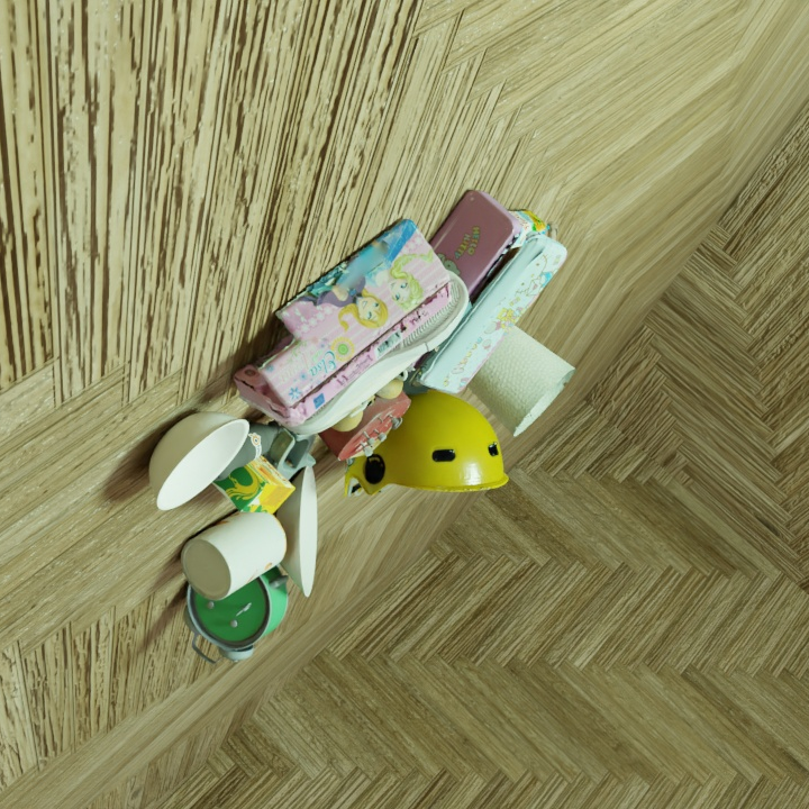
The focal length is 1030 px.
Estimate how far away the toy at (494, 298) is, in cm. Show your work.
Edges: (553, 238), (454, 360)
Actual size ≈ 21.4 cm
Size in pixels = √((553 - 454)² + (360 - 238)²) = 157 px
Distance from the camera = focal length × actual size / size in pixels = 1030 × 21.4 / 157 = 140.4 cm
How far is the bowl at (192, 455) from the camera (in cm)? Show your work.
Edges: (157, 506), (246, 421)
Actual size ≈ 11.3 cm
Size in pixels = √((246 - 157)² + (506 - 421)²) = 123 px
Distance from the camera = focal length × actual size / size in pixels = 1030 × 11.3 / 123 = 94.6 cm
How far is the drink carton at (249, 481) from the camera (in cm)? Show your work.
Edges: (237, 467), (277, 511)
Actual size ≈ 6.4 cm
Size in pixels = √((277 - 237)² + (511 - 467)²) = 59 px
Distance from the camera = focal length × actual size / size in pixels = 1030 × 6.4 / 59 = 111.7 cm
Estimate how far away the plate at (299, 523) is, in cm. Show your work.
Edges: (305, 467), (305, 596)
Actual size ≈ 16.9 cm
Size in pixels = 596 - 467 = 129 px
Distance from the camera = focal length × actual size / size in pixels = 1030 × 16.9 / 129 = 134.9 cm
